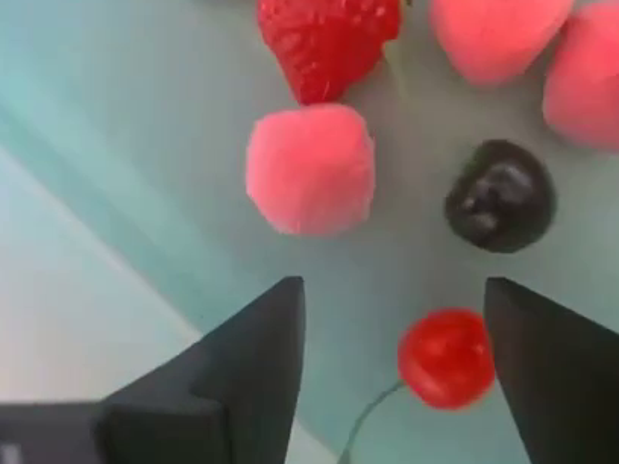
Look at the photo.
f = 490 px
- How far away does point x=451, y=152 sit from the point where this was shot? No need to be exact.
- 5 inches
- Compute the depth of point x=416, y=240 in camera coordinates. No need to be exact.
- 5 inches
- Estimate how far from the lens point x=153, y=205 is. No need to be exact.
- 6 inches
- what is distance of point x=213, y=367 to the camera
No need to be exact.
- 3 inches
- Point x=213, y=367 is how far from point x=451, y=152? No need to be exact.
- 3 inches
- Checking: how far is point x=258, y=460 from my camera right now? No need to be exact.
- 3 inches
